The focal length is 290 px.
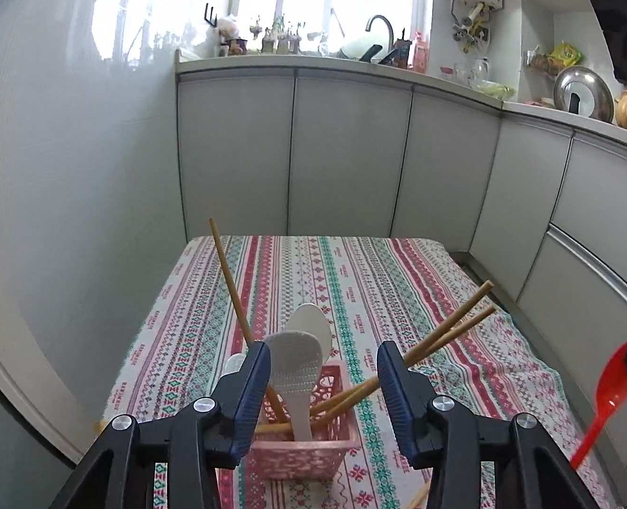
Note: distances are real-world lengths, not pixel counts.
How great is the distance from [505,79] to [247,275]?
1.629 meters

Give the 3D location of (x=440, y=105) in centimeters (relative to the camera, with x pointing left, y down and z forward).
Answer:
(-45.4, -55.6, 88.7)

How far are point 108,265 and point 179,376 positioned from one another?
404mm

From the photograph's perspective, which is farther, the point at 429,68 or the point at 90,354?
the point at 429,68

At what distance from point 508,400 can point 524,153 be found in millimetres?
924

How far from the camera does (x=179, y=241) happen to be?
101.1 centimetres

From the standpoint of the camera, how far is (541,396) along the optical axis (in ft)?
0.907

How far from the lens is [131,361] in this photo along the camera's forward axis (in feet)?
1.015

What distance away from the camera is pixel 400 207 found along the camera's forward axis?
1.082 m

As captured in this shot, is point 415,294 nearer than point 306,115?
Yes

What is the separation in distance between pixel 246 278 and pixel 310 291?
0.116 m

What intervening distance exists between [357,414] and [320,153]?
2.823 ft

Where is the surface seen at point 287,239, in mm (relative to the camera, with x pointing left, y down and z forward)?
(57, -33, 641)

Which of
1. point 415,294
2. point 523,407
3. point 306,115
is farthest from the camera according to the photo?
point 306,115

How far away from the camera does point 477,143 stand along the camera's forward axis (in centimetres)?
95.8

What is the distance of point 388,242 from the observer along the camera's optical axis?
66.2 cm

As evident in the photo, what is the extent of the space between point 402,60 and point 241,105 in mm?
997

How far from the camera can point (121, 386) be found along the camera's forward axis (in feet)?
0.882

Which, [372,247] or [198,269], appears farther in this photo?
[372,247]

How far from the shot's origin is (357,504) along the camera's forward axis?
0.187m

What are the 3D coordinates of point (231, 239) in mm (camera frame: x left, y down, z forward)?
(181, -35, 624)

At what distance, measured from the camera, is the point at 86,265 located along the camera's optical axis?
449 millimetres

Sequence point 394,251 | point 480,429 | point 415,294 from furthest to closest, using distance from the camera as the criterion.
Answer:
1. point 394,251
2. point 415,294
3. point 480,429
